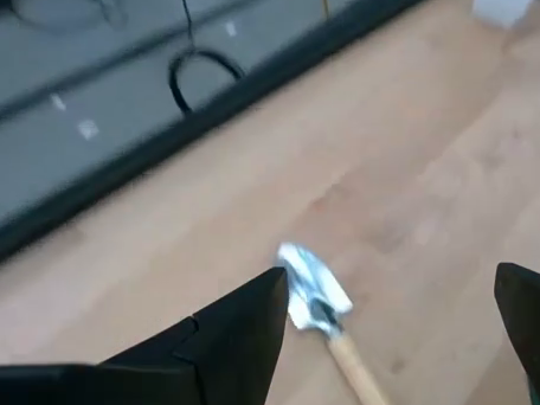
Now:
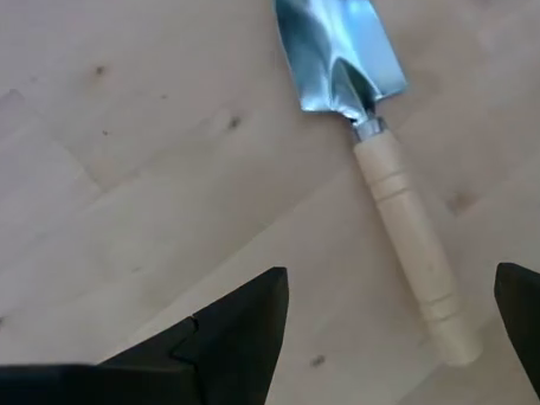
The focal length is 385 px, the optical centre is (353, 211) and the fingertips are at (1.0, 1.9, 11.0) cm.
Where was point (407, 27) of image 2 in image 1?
[349, 275]
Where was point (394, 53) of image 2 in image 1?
[344, 291]
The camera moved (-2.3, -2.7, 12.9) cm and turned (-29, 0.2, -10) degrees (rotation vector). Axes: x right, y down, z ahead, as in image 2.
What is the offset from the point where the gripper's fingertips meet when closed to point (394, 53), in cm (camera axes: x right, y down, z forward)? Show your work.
In image 1: (344, 291)
Lens distortion: small
Without the rotation = (344, 291) rotated by (29, -0.2, 10) degrees = (346, 89)
Disparity in x = 346 - 394 = -48 px
Pixels from centre = 346 - 353 = -7 px
Depth = (focal length * move right - pixels from centre * move ahead) / disparity = (385 * (-2.3) - (-7) * 12.9) / (-48) = (-885.5 - (-90.3)) / (-48) = -795.2 / (-48) = 16.6 cm
Right of the camera = (x - centre x) * depth / focal length = (394 - 353) * 16.6 / 385 = 1.8 cm
Down from the camera = (y - centre y) * depth / focal length = (53 - 211) * 16.6 / 385 = -6.8 cm
Offset = (right, down, depth) - fingertips = (1.8, -6.8, 16.6) - (1.0, 1.9, 11.0) = (0.8, -8.7, 5.6) cm
Would the fingertips close on that exact spot? no
